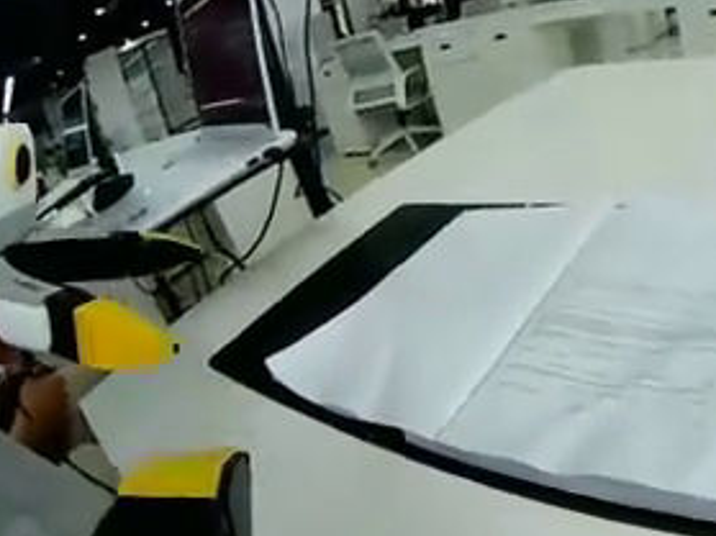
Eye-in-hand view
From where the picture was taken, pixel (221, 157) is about 0.689 meters away.
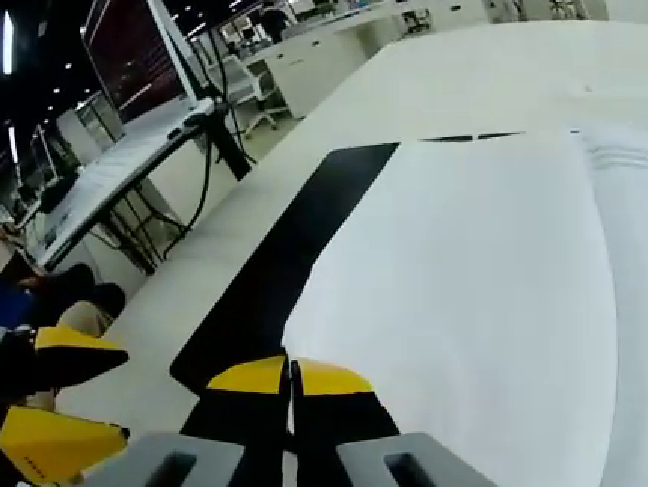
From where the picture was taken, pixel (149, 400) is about 0.206 meters away.
